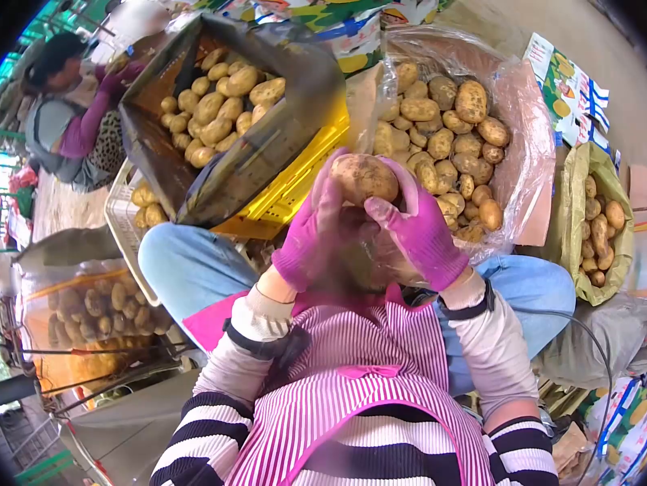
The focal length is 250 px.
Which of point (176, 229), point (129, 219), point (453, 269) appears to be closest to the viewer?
point (453, 269)

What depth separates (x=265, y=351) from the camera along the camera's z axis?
11.97 inches

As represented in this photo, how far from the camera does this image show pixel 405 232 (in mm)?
246

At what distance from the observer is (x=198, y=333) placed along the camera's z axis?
35.7 centimetres

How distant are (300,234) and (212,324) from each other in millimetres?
236

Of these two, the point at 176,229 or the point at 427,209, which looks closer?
the point at 427,209

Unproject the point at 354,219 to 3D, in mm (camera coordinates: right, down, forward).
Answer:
(39, -30, 311)

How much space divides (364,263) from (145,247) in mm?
614

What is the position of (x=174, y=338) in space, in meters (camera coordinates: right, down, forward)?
(-0.679, 0.416, 0.917)

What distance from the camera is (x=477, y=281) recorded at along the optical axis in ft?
0.765

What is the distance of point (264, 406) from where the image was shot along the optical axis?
25.5 centimetres

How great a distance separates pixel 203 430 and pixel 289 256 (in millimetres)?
216

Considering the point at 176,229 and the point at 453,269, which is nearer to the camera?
the point at 453,269

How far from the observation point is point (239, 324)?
290mm

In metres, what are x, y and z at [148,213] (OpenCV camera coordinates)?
(-0.633, -0.120, 0.737)

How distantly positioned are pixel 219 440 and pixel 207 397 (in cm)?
9.4

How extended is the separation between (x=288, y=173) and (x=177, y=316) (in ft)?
1.275

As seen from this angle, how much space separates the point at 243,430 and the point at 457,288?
0.280 metres

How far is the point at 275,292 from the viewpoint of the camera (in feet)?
0.968

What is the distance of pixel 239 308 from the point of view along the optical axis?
29.8 cm

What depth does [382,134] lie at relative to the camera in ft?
1.888

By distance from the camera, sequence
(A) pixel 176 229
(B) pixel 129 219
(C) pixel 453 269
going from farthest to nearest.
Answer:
(B) pixel 129 219 → (A) pixel 176 229 → (C) pixel 453 269

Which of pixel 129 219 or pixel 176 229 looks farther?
pixel 129 219
